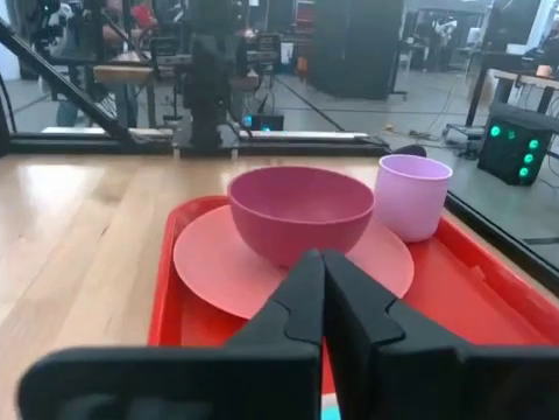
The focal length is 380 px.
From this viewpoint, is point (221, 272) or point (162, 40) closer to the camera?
point (221, 272)

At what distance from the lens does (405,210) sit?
0.441 meters

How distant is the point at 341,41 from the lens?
5057 mm

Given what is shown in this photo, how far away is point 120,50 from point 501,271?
2435mm

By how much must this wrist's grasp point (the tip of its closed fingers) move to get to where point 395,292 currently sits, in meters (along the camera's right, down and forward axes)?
(0.095, 0.058, 0.240)

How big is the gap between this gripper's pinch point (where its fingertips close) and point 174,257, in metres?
0.285

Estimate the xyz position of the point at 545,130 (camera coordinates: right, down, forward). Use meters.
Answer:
(2.214, -0.663, 3.066)

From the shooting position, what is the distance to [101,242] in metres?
0.429

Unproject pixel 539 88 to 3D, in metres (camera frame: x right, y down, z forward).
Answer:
(2.423, -1.132, 3.429)

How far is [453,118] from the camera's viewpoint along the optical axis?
15.349 ft

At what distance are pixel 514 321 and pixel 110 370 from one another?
40.2cm

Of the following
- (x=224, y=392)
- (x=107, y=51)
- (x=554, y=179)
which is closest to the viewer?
(x=224, y=392)

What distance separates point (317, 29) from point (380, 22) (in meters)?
0.829

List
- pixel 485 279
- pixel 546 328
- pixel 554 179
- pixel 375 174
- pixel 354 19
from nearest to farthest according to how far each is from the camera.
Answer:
pixel 546 328 → pixel 485 279 → pixel 375 174 → pixel 554 179 → pixel 354 19

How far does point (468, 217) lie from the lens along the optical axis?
0.529 meters

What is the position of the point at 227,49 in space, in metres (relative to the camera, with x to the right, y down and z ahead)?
(-0.074, -0.228, 0.539)

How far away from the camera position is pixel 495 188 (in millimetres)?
3140

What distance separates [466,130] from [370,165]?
4179 mm

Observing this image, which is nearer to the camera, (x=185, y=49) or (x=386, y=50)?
(x=185, y=49)

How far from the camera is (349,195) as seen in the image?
429mm

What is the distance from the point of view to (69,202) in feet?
1.692

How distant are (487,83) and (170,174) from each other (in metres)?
4.688

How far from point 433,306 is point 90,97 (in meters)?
0.643

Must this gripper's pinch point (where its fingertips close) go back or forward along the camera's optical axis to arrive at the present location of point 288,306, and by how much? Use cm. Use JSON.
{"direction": "back", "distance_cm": 3.9}

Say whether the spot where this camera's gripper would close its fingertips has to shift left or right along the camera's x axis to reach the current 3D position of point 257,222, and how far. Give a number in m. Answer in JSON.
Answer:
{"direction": "left", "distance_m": 0.032}

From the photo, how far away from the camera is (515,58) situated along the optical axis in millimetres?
3542
